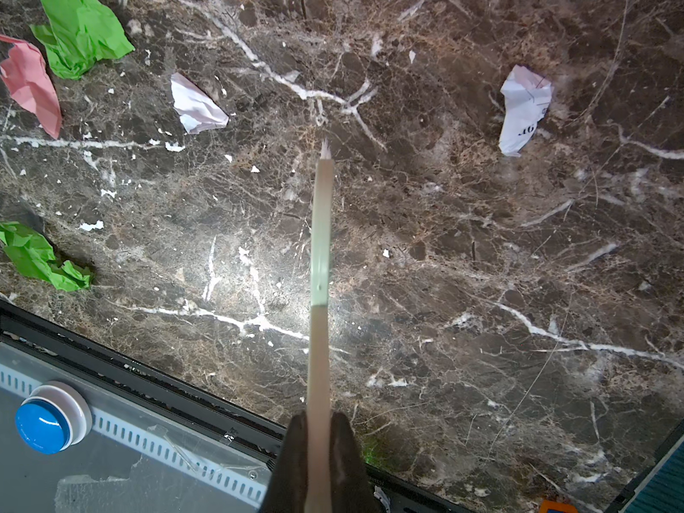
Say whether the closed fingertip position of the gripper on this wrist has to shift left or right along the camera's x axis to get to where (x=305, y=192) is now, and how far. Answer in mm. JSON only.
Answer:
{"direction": "left", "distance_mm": 27}

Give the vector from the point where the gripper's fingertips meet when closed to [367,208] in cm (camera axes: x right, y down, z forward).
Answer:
(3.3, -9.5, 18.7)

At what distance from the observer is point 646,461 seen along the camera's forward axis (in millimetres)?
313

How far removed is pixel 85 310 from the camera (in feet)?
1.058

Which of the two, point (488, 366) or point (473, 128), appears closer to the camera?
point (473, 128)

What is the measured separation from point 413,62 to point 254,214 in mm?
188

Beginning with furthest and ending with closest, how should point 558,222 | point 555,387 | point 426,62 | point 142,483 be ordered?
1. point 142,483
2. point 555,387
3. point 558,222
4. point 426,62

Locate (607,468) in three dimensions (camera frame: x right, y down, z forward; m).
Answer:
(0.271, 0.205, 0.317)

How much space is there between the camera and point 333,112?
0.263m

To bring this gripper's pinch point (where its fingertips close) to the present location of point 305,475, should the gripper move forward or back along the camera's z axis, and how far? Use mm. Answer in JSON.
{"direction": "back", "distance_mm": 21}

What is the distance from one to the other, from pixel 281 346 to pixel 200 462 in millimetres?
200

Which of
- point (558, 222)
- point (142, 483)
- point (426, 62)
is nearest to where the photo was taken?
point (426, 62)

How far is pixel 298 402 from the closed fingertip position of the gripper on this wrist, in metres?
0.262

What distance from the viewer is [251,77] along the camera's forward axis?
26.1 centimetres

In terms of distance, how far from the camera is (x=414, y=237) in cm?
28.1

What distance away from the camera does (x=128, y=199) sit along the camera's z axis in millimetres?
291

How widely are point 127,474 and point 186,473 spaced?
95mm

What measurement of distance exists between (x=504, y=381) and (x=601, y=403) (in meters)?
0.090

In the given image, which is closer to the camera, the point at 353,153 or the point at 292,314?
the point at 353,153

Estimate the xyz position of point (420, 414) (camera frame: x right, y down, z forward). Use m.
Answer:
(0.084, 0.162, 0.319)

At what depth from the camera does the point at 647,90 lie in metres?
0.249

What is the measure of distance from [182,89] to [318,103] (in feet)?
0.415

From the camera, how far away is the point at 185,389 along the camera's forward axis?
33.6cm

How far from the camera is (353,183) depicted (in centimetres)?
27.4

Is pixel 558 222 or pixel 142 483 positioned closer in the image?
pixel 558 222

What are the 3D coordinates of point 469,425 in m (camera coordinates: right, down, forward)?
(0.135, 0.170, 0.318)

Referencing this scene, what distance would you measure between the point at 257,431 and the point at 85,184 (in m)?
0.331
